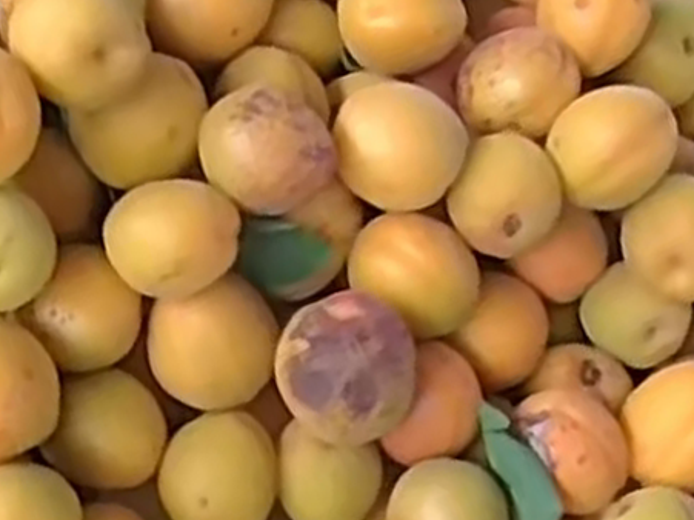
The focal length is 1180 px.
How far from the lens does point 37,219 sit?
355 mm

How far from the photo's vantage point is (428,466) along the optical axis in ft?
1.260

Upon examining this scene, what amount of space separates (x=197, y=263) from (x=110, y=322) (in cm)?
3.8

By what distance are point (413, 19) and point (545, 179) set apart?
0.071 m

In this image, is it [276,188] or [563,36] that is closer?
[276,188]

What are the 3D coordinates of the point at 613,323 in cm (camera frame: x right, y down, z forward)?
(9.8, 2.4, 43.4)

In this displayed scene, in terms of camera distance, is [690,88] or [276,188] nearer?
[276,188]

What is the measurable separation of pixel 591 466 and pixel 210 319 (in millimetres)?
131

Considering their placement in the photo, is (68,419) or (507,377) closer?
(68,419)

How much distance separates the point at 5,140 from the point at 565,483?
20.2cm

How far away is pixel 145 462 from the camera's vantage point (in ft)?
1.248

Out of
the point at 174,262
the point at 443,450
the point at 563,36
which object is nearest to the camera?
the point at 174,262

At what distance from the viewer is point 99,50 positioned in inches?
13.43

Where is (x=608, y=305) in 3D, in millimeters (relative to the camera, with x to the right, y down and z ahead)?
(96, 17, 435)

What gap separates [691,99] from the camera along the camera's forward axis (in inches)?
18.35

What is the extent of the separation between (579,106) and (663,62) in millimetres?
68

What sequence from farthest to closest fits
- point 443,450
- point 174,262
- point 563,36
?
point 563,36, point 443,450, point 174,262

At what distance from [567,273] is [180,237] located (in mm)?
154

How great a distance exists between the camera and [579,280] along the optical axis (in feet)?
1.425

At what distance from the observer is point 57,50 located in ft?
1.104

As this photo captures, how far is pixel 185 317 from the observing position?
1.223 feet

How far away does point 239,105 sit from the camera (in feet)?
1.190

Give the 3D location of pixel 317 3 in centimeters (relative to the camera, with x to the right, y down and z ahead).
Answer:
(-1.0, -9.1, 42.3)
